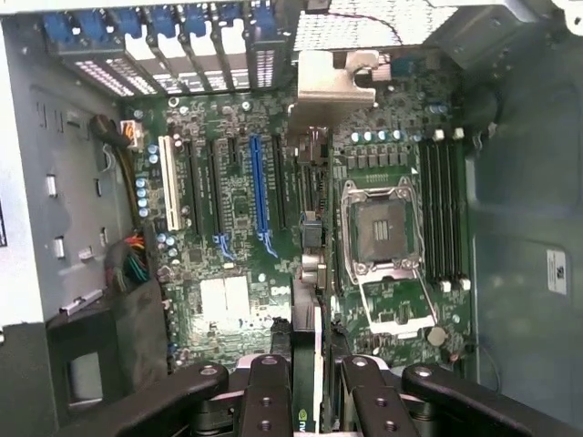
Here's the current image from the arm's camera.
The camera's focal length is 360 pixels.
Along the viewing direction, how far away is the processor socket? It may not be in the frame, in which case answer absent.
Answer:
about 35.5 cm
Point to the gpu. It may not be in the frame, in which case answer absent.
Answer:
311,181
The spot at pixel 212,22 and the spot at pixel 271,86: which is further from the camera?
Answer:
the spot at pixel 271,86
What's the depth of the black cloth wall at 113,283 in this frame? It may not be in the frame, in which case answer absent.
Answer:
absent
